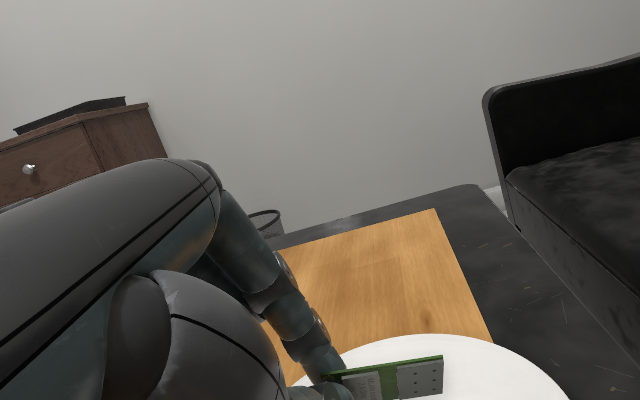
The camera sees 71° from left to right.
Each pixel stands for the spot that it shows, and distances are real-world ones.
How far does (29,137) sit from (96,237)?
1544 mm

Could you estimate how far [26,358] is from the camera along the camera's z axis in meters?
0.06

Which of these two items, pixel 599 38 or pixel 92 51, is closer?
pixel 599 38

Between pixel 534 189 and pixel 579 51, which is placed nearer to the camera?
pixel 534 189

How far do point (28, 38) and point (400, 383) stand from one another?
2.05 metres

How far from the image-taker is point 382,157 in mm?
1714

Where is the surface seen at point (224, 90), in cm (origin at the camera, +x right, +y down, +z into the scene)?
(-36.5, -41.9, 170.4)

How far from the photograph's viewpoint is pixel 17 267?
6.8 centimetres

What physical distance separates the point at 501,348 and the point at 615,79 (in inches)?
36.18

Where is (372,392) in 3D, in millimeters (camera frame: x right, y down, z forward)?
(23, 83, 193)

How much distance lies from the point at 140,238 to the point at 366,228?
42.4 centimetres

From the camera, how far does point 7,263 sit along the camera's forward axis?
0.221ft

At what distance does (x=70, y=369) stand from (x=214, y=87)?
1.74 metres

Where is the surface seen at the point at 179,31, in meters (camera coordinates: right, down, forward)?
(-0.523, -0.627, 1.659)

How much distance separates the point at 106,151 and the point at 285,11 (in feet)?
2.57

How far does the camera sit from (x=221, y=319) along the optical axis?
9.2cm

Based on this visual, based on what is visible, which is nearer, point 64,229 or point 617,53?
point 64,229

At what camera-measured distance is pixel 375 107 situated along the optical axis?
1.66 metres

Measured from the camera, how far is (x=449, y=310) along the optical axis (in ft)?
0.99

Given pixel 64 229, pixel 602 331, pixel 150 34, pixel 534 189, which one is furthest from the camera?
pixel 150 34

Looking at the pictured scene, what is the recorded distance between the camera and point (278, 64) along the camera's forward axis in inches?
65.15

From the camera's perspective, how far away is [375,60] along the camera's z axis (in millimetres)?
1614

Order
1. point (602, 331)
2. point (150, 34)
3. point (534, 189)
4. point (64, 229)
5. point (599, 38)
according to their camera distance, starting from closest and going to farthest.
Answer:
point (64, 229) < point (602, 331) < point (534, 189) < point (599, 38) < point (150, 34)
